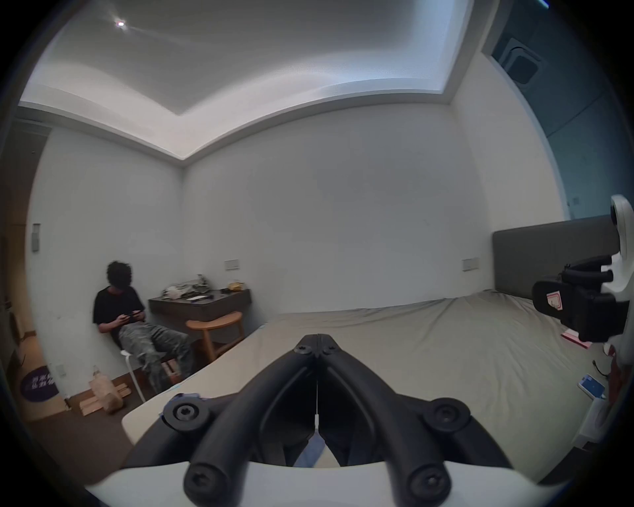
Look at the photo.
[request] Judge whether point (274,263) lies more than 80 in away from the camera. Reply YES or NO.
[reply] NO.
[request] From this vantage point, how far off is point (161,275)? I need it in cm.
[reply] 157.4 cm.
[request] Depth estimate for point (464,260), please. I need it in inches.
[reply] 49.4 in.
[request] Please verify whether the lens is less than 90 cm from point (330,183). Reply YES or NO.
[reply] NO.
